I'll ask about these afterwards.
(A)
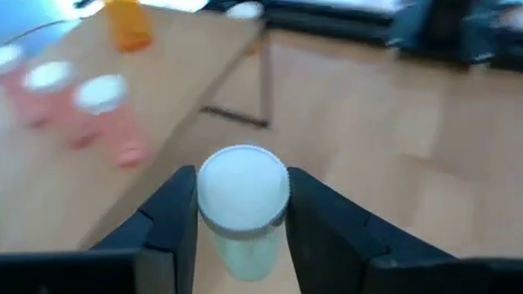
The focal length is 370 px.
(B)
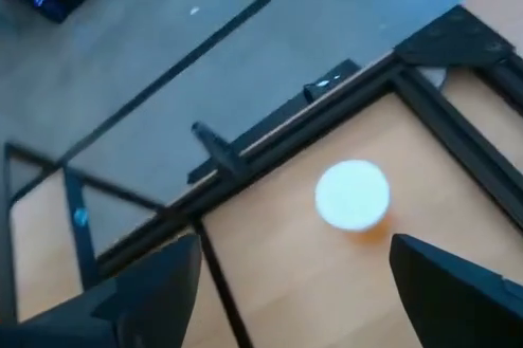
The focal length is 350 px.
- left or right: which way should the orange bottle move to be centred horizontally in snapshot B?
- left
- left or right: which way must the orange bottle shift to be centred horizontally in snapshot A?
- right
